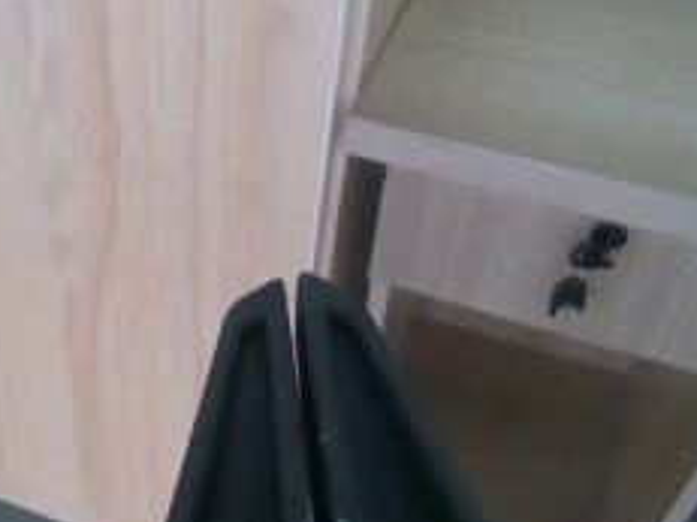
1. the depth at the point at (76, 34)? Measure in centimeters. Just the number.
56.9
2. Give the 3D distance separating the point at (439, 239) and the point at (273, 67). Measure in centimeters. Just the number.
14.7
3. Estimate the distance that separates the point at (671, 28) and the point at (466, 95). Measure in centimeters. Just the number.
15.6
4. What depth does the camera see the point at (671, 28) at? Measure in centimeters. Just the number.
67.1
